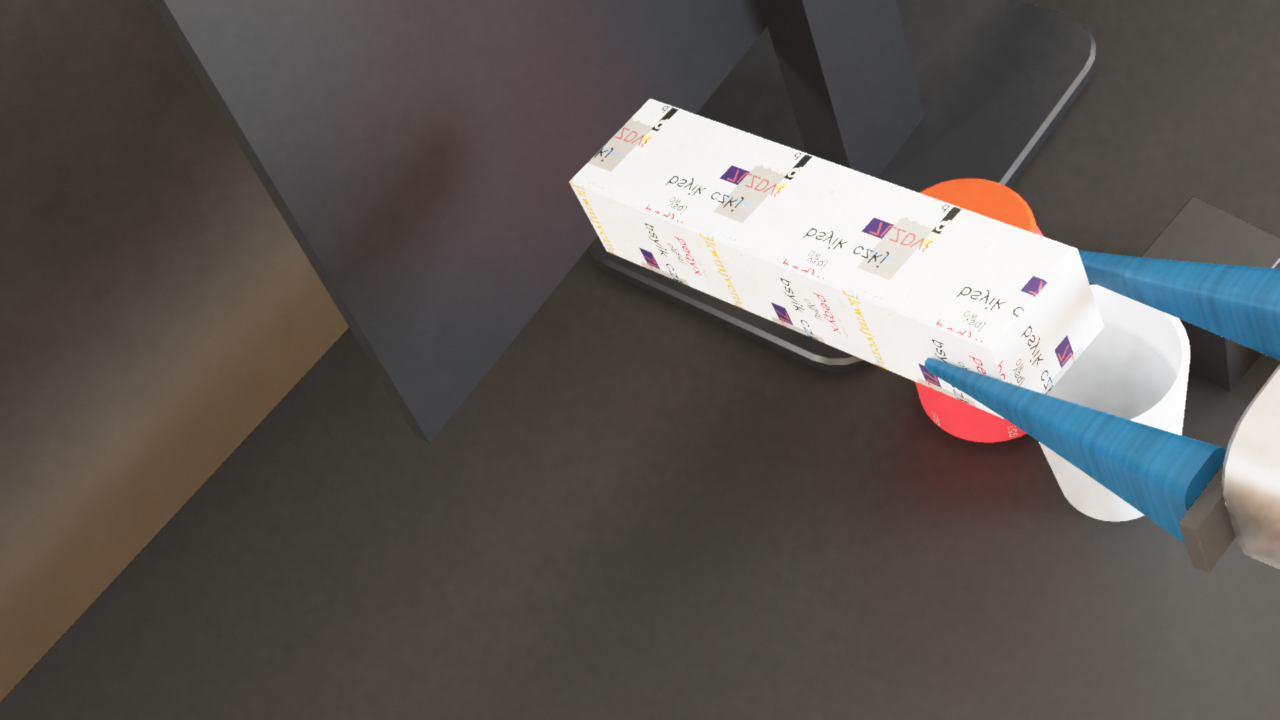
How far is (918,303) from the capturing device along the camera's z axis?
722mm

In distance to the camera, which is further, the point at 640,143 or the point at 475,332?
the point at 475,332

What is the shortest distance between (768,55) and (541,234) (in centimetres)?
25.5

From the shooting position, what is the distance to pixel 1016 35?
1132 mm

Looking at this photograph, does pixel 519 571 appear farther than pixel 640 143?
Yes

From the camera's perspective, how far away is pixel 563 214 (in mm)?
960

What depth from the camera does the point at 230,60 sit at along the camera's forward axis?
775mm

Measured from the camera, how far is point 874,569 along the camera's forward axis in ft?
3.282

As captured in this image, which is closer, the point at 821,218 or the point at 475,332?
the point at 821,218

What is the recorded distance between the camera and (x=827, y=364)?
1.055m

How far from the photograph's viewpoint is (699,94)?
39.63 inches

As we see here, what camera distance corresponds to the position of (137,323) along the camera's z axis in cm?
112.3

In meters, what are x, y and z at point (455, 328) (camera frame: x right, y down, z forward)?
(-0.072, -0.012, 0.931)

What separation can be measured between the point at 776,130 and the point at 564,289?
12.6cm

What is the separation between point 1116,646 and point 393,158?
34.8 cm

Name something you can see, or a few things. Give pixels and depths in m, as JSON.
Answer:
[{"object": "box", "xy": [838, 253], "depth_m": 0.749}]

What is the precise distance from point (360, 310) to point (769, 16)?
9.70 inches

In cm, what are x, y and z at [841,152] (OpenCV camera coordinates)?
(9.1, -9.3, 107.4)
